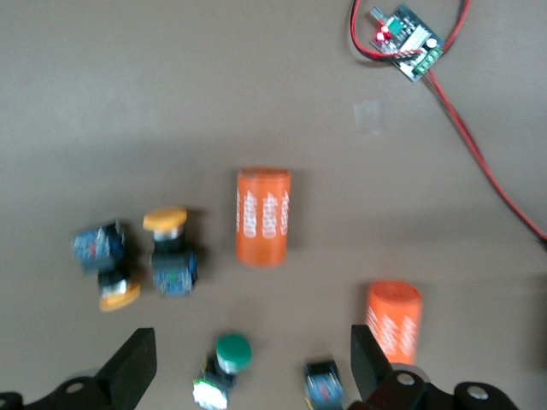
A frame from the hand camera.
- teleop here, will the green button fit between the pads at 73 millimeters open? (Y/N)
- Y.
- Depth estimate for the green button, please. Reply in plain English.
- It's roughly 329 millimeters from the lens.
